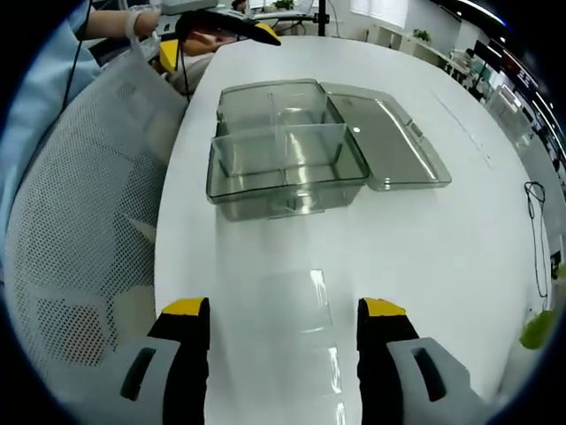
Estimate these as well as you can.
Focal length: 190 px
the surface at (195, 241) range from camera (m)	0.16
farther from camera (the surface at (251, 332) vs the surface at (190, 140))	surface at (190, 140)
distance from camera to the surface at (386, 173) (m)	0.15
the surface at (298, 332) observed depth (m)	0.12
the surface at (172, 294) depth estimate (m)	0.14
